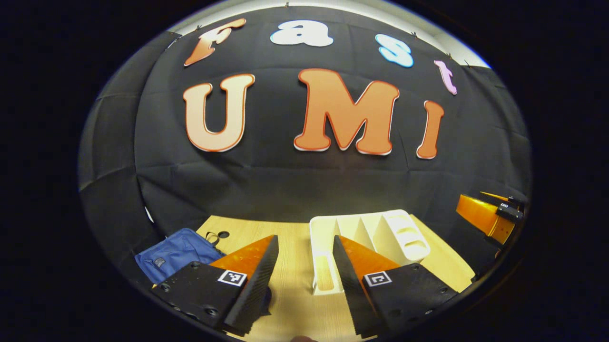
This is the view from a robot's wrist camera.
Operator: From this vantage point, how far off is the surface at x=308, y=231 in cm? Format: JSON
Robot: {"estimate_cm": 62.6}
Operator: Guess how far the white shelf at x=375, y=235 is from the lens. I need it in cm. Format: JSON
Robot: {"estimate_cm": 46.6}
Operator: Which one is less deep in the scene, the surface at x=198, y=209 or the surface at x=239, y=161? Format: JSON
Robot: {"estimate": "surface at x=239, y=161"}
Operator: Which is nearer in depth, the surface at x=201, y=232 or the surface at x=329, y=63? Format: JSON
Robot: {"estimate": "surface at x=329, y=63"}
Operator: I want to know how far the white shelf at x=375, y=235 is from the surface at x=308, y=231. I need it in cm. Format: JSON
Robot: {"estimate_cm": 28.8}
